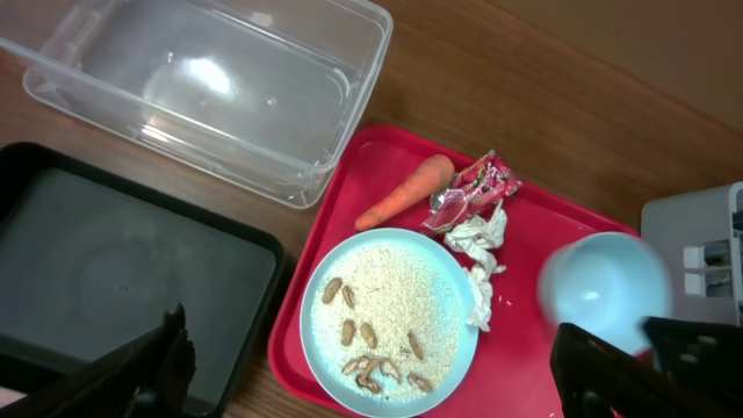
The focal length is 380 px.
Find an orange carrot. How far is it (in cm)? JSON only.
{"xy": [432, 175], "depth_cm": 41.2}
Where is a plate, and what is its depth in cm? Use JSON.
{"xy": [375, 237], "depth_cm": 39.9}
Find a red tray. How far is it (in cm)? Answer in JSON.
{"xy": [506, 388], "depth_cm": 40.4}
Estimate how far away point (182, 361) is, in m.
0.092
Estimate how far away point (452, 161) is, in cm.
45.2
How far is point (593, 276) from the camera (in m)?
0.408
